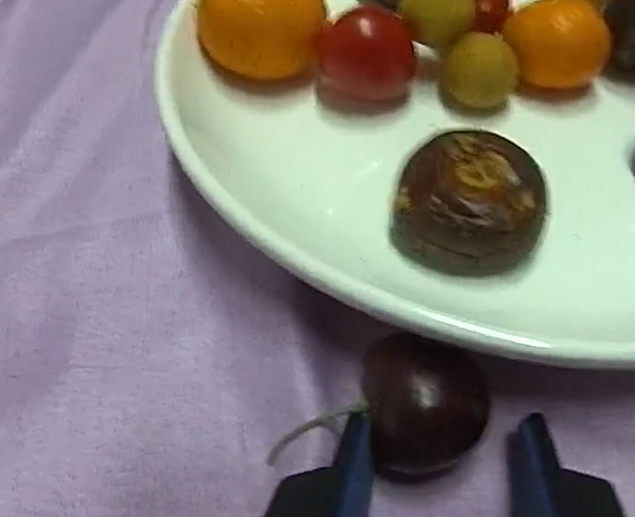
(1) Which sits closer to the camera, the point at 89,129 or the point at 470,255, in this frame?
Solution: The point at 470,255.
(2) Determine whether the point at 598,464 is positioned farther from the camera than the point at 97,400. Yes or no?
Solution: No.
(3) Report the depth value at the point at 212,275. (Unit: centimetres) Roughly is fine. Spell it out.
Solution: Sixteen centimetres.
